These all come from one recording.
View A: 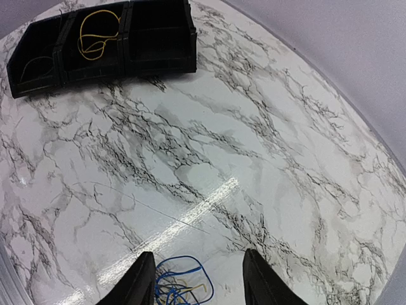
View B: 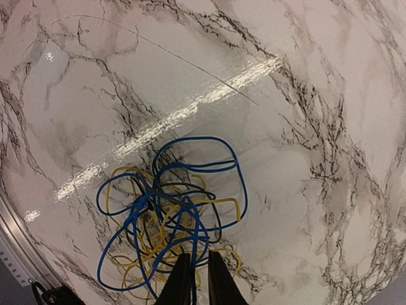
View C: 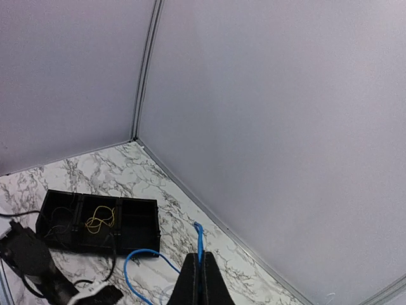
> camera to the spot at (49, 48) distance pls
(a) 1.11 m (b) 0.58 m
(b)
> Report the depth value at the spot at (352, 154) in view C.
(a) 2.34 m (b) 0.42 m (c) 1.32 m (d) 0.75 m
(b)
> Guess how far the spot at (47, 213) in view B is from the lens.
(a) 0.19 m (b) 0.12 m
(a)
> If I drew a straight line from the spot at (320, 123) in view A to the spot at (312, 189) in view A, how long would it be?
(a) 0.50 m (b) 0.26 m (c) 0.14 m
(c)
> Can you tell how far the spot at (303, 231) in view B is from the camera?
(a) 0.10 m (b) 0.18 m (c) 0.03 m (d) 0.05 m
(b)
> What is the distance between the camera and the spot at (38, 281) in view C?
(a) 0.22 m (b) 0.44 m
(a)
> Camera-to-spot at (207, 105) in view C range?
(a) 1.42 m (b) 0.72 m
(b)
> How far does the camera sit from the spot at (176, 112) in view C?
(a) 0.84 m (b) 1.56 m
(a)
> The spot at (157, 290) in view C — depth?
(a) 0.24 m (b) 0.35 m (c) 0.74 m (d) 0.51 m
(d)
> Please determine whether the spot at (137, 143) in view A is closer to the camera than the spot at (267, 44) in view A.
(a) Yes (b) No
(a)
